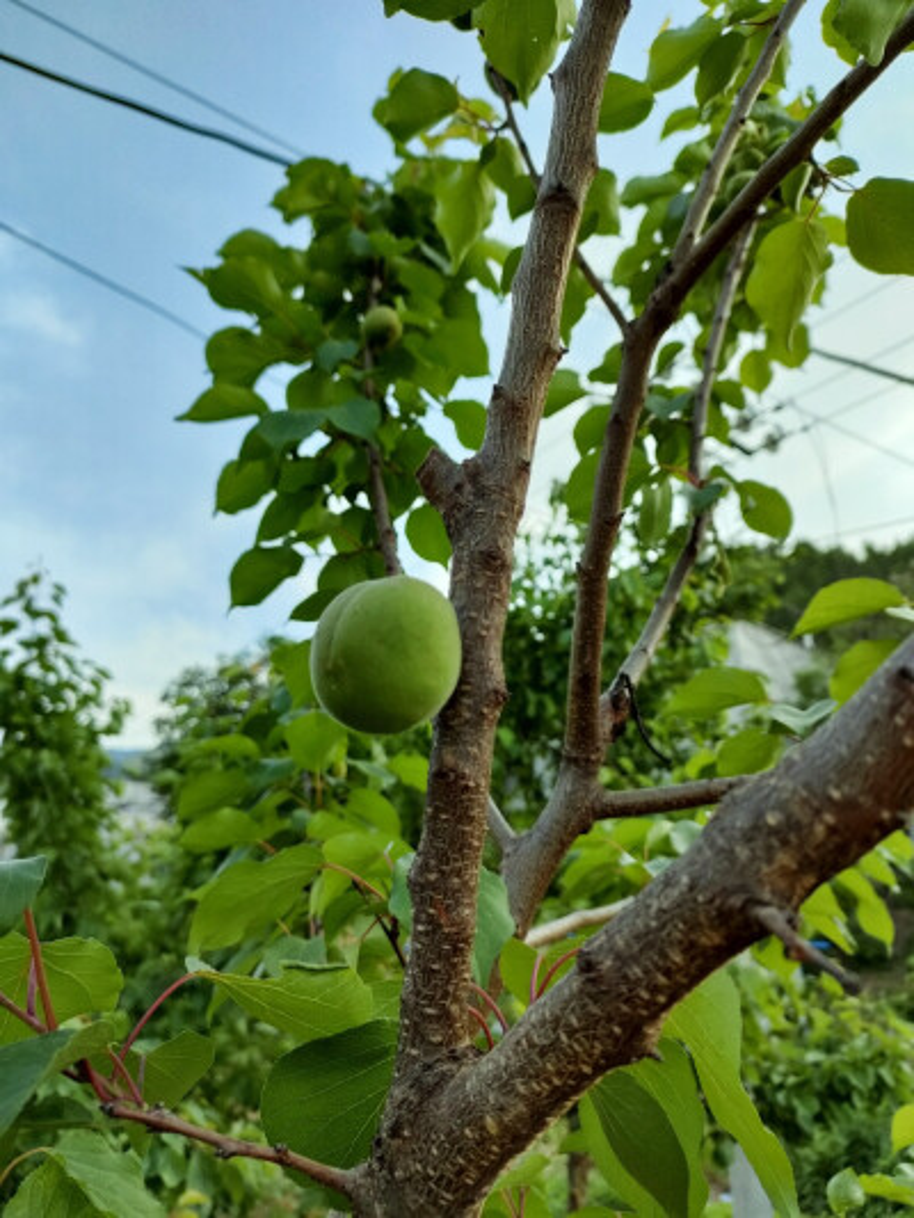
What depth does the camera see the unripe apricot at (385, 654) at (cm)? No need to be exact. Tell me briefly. Depth: 38 cm.
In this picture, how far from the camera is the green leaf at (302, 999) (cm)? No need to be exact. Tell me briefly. 39 cm.
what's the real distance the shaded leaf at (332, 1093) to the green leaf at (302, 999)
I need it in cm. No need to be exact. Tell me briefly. Estimated: 3 cm.
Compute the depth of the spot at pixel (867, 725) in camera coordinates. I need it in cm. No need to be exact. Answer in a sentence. It's about 28 cm away.
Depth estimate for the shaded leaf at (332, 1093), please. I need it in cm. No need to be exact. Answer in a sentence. It's about 38 cm away.
